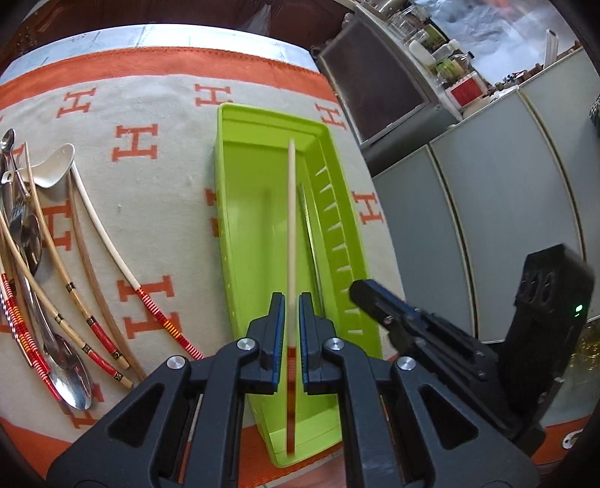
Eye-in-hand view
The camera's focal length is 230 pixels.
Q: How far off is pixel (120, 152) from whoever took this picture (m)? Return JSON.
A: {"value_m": 0.156}
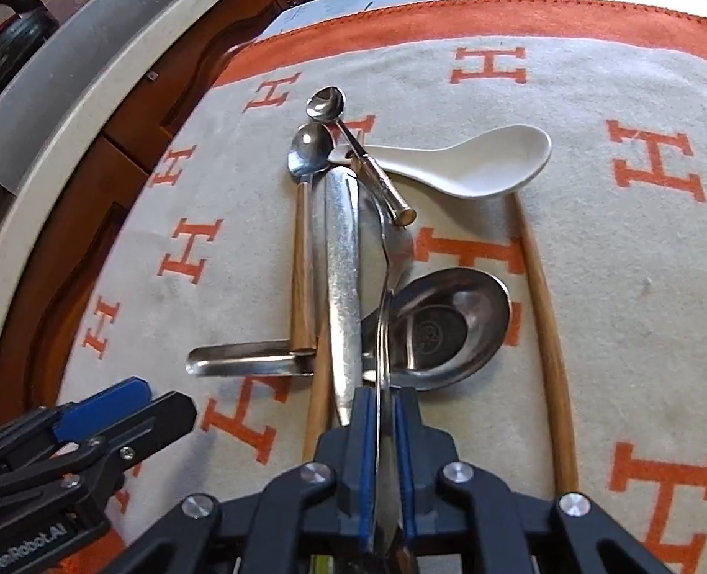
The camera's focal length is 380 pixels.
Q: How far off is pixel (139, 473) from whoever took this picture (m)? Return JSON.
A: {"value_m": 0.172}
